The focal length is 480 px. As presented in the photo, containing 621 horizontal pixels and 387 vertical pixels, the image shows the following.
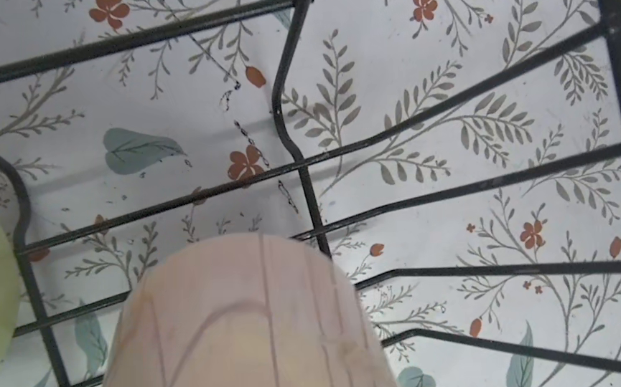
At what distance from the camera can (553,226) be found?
0.226 metres

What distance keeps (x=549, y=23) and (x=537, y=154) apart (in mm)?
56

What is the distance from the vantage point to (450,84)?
221 millimetres

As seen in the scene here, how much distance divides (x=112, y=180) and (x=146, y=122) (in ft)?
0.084

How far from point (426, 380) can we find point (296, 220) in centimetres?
8.9

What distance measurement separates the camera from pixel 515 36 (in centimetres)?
22.9

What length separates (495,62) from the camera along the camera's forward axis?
0.226 metres

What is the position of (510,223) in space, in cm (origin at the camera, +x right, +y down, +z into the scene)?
(9.0, 1.4, 22.2)

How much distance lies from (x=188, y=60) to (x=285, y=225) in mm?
74

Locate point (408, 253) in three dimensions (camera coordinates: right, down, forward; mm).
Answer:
(42, 26, 212)

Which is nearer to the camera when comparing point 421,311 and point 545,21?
point 421,311

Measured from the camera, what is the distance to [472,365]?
0.699ft

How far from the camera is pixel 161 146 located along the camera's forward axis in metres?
0.196

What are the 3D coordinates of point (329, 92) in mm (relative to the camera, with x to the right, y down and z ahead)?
(7, -38, 211)

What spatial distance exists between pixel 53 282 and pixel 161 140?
0.067 m

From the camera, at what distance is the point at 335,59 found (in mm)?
213

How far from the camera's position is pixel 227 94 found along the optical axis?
0.203m

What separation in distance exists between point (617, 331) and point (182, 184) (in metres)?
0.211

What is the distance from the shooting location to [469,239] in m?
0.218
